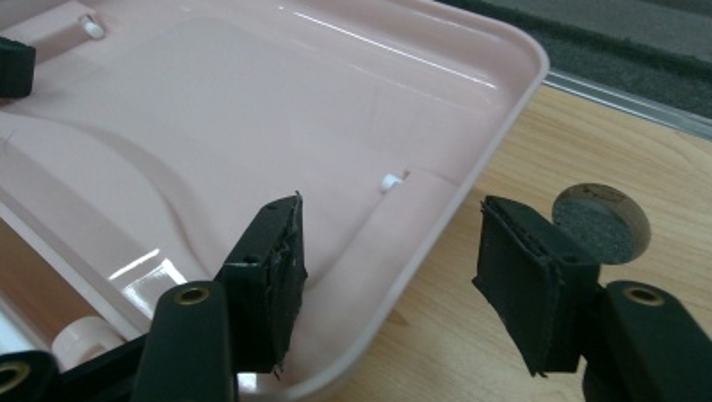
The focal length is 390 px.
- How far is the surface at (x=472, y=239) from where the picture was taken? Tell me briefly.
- Estimated at 8.2 in.
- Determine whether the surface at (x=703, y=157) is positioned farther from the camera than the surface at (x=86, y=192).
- yep
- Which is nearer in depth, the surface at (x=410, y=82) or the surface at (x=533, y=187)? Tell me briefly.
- The surface at (x=410, y=82) sits closer.
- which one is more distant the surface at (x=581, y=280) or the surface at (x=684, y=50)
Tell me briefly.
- The surface at (x=684, y=50) is further away.
